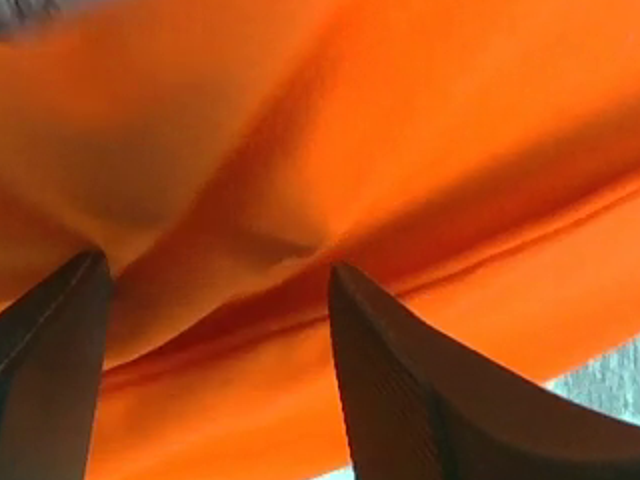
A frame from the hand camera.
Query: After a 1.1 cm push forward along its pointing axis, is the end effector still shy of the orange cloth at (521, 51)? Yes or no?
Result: Yes.
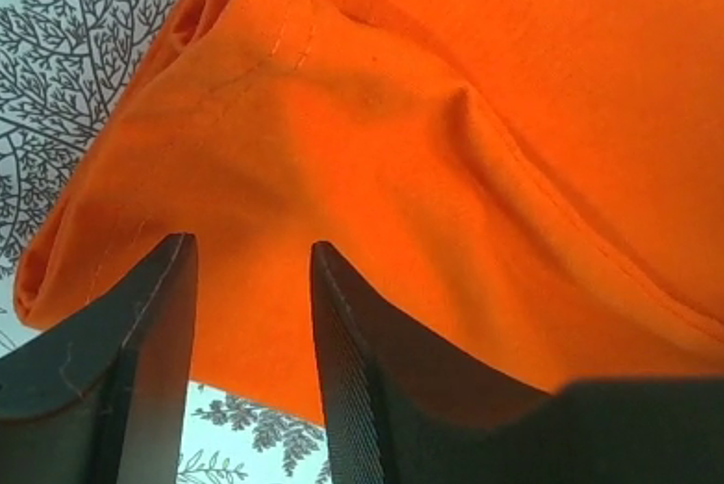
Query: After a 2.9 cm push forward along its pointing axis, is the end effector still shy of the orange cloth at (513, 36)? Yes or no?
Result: Yes.
